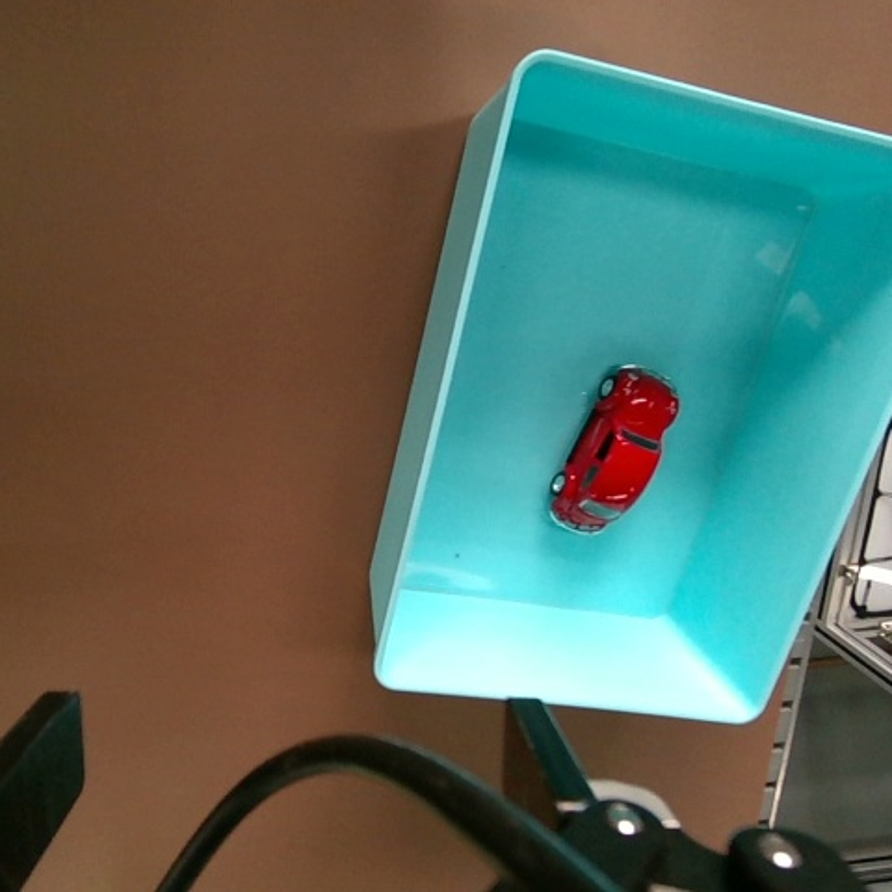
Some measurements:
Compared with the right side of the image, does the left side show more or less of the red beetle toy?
less
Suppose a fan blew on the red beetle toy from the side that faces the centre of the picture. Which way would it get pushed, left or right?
right
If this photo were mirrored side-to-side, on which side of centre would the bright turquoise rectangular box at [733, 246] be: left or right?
left
